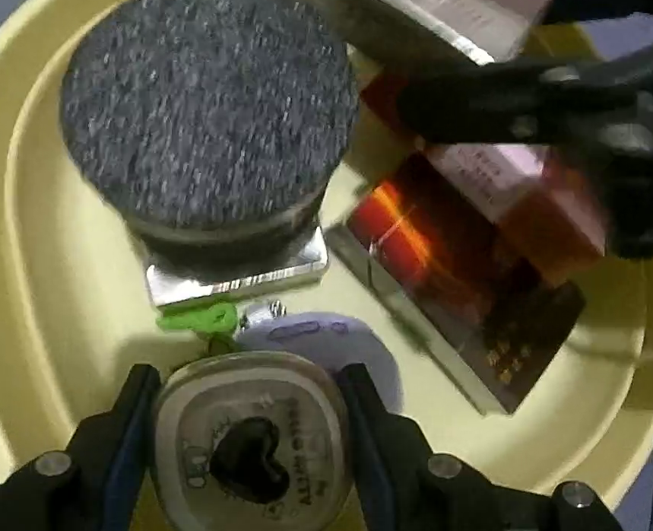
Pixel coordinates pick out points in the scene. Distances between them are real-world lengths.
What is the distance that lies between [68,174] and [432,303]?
0.131 m

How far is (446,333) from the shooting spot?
0.454 ft

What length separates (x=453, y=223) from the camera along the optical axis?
14.6 cm

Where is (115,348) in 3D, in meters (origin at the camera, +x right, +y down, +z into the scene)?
(-0.070, 0.028, 0.142)

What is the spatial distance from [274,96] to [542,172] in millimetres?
79

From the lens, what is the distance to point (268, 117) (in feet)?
0.278

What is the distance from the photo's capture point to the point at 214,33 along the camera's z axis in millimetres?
87

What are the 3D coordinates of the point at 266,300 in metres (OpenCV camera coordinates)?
(-0.019, 0.011, 0.150)

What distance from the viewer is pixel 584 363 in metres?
0.159

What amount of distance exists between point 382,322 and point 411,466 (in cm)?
7.8

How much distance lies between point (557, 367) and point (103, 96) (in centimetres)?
17.3

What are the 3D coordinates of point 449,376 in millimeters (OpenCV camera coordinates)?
(43, 38, 154)

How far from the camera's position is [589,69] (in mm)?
83

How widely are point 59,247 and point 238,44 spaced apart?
3.88 inches

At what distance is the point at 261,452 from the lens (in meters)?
0.090

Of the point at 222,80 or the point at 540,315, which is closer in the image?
the point at 222,80

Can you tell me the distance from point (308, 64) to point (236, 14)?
0.066ft

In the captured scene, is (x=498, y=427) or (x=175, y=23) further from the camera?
(x=498, y=427)

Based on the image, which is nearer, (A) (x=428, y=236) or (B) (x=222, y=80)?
(B) (x=222, y=80)

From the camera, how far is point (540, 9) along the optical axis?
0.120 meters

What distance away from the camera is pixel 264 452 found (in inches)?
3.56
